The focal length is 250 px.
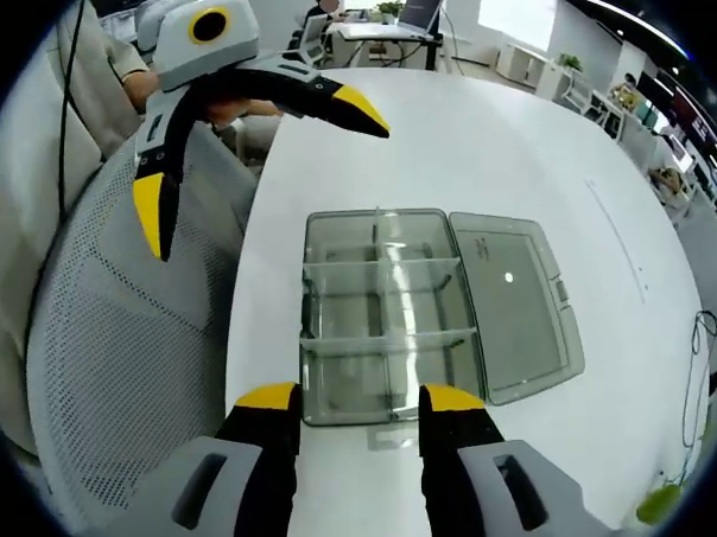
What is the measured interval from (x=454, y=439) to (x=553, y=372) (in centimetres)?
16.1

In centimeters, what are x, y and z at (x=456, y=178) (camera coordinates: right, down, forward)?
(12.5, -11.7, 29.1)

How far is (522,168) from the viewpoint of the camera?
310 mm

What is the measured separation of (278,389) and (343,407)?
3.79 inches

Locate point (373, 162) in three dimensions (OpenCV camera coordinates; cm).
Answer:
(1.9, -13.7, 30.5)

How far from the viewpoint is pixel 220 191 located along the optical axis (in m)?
0.26

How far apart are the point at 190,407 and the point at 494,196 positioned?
1.326 feet

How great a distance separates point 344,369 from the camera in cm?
18.5

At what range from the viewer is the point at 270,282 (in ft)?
0.74

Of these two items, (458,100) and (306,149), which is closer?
(306,149)

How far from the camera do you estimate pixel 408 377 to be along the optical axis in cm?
18.0

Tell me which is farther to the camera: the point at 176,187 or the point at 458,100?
the point at 458,100

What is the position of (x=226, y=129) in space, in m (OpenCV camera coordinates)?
(-0.539, -0.570, 0.807)

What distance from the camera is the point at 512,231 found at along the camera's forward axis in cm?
21.6

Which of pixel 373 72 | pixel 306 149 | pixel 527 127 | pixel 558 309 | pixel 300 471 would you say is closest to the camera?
pixel 300 471

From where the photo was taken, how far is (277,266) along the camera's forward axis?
23.3 centimetres

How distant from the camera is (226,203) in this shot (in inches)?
10.60

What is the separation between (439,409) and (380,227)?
6.43 inches

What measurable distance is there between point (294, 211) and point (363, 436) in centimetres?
23.1

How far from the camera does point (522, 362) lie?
0.511ft

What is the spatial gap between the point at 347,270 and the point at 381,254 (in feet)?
0.22

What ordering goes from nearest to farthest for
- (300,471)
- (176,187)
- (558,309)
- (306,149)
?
1. (176,187)
2. (300,471)
3. (558,309)
4. (306,149)

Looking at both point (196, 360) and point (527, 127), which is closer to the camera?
point (196, 360)
